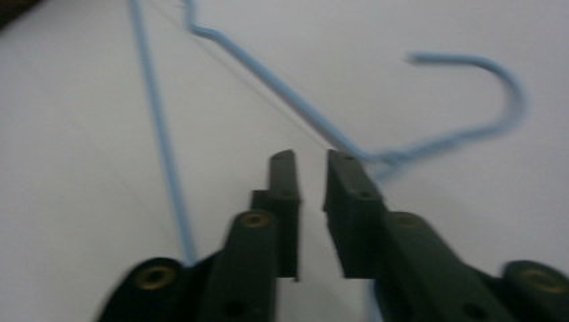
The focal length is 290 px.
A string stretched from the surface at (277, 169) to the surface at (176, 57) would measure 13.9 cm.
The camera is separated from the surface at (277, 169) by 9.0 cm.
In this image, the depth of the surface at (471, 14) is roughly 18.0 cm.
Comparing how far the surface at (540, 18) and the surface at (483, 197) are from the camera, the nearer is the surface at (483, 197).
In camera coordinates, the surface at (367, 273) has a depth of 7.4 cm.
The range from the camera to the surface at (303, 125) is 16.6 cm.
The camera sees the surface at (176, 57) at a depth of 18.9 cm.
